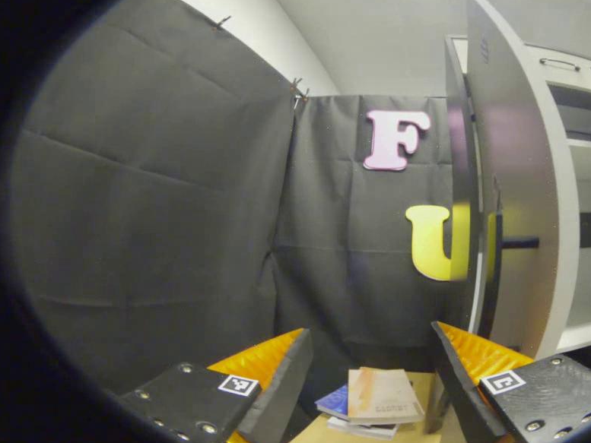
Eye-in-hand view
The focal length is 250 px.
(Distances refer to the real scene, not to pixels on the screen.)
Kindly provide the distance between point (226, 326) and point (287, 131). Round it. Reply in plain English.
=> Around 94 centimetres.
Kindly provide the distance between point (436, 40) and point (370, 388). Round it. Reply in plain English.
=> Around 268 centimetres.
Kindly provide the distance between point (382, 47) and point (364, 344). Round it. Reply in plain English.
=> Around 264 centimetres.
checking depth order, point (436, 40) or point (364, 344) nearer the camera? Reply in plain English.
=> Closer: point (364, 344)
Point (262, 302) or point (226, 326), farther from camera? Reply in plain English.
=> It's point (262, 302).
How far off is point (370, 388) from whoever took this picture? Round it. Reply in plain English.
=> 49 centimetres or so.
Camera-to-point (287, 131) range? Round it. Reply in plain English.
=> Roughly 107 centimetres from the viewpoint.
